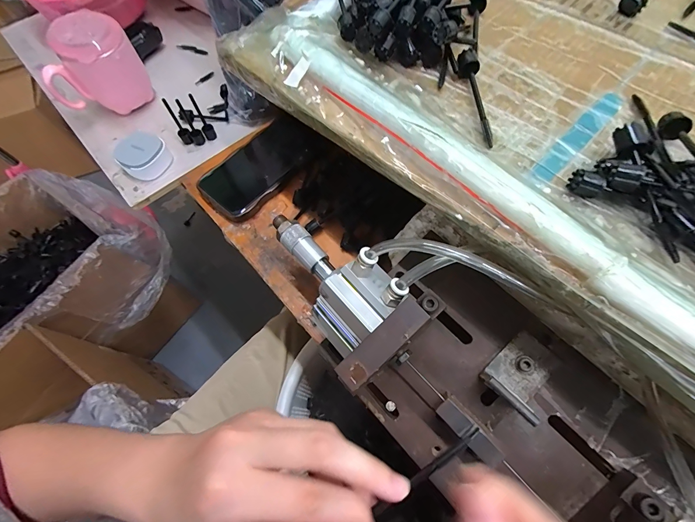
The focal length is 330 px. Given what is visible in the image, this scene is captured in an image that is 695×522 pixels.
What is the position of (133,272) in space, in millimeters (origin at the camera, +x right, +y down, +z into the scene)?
(-507, 28, 773)

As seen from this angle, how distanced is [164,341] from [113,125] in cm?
76.1

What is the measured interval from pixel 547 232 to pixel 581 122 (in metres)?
0.114

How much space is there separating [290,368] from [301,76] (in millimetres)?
376

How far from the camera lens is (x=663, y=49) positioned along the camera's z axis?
26.6cm

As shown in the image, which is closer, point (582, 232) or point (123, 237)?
point (582, 232)

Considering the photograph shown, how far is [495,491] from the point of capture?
0.146 metres

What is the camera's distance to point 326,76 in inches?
9.98

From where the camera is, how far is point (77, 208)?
717 mm

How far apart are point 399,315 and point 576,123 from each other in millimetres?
189

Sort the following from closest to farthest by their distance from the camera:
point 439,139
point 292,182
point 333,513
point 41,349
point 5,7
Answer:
1. point 333,513
2. point 439,139
3. point 292,182
4. point 41,349
5. point 5,7

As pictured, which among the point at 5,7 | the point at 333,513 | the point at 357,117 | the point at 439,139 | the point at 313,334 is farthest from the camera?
the point at 5,7

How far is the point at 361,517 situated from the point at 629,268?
183 mm

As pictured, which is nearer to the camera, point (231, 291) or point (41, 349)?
point (41, 349)

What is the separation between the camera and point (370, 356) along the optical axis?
0.698ft

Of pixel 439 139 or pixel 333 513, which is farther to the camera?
pixel 439 139

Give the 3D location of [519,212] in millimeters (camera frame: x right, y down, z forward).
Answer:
(100, -28, 190)

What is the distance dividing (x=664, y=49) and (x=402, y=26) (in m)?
0.217

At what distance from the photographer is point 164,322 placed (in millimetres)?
1015

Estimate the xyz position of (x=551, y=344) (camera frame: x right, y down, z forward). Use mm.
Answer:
(157, 64, 250)

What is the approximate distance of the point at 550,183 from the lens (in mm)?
214

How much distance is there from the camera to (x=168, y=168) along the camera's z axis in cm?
41.3

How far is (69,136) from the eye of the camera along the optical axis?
1187 millimetres
